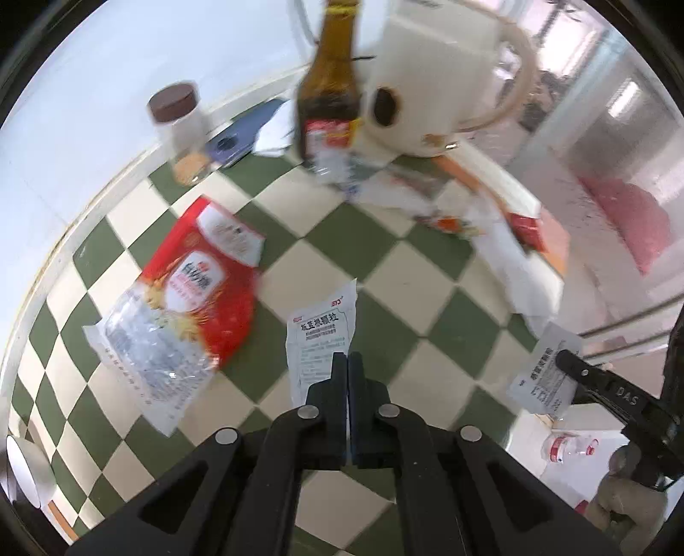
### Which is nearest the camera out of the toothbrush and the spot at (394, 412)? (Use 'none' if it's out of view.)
none

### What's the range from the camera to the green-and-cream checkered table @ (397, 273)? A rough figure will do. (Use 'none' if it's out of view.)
30 cm

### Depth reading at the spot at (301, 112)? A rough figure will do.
25 cm

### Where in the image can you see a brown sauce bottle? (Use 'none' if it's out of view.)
(329, 86)

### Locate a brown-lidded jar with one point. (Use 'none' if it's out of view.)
(184, 128)

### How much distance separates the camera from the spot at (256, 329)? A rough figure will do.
26 cm

